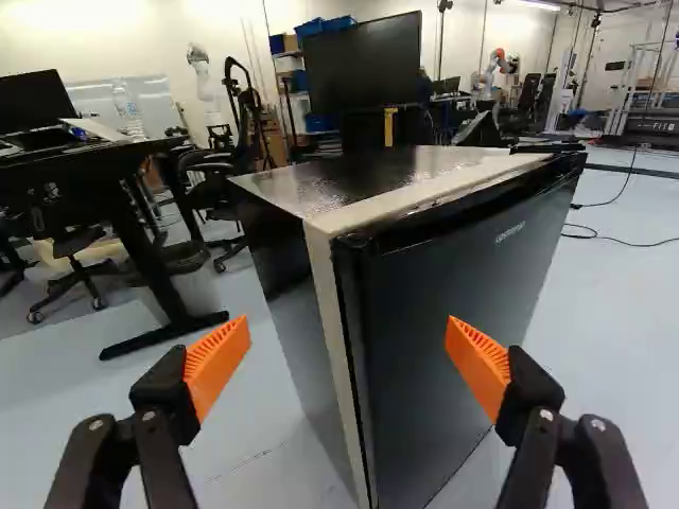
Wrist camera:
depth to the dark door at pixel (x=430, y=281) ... 248 millimeters
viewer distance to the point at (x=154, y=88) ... 3507 millimeters
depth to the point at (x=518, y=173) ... 318 millimeters
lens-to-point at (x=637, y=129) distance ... 3955 millimeters
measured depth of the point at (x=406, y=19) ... 2727 millimeters
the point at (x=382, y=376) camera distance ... 266 millimeters
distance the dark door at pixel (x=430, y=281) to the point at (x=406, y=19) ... 3726 millimeters
